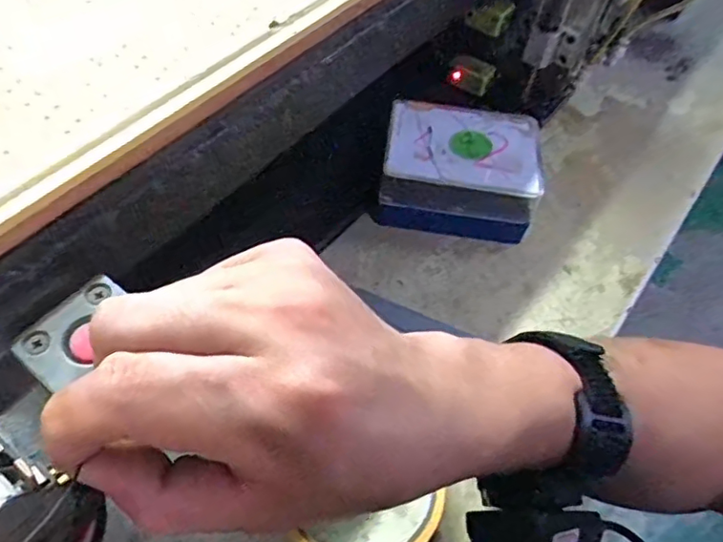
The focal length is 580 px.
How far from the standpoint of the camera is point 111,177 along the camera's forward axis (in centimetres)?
21.2

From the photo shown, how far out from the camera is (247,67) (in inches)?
9.68

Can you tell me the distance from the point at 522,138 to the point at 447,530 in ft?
0.871

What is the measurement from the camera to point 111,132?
8.29 inches

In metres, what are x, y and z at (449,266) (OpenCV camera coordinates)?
(0.061, -0.003, 0.412)

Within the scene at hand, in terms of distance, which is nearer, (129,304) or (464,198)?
(129,304)

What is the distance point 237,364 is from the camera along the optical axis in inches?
5.95

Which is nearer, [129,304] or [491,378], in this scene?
[129,304]

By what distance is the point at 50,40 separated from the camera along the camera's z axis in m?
0.243

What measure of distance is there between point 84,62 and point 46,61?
0.054 ft

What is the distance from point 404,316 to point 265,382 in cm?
24.2

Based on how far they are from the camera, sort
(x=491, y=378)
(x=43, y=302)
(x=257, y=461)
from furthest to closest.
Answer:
(x=491, y=378), (x=43, y=302), (x=257, y=461)

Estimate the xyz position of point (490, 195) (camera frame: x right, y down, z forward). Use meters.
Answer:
(0.085, -0.050, 0.392)

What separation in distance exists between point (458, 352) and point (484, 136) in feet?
0.766

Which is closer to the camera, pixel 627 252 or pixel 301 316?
pixel 301 316

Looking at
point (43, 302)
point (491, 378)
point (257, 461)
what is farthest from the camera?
point (491, 378)

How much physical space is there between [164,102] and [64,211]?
0.189 ft

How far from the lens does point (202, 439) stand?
146 mm

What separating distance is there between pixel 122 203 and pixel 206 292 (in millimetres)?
78

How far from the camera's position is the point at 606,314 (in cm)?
40.2

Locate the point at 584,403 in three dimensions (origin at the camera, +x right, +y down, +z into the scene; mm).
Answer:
(94, 56, 254)

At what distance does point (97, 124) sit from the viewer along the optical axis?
21.2cm

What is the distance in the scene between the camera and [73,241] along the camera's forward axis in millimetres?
209
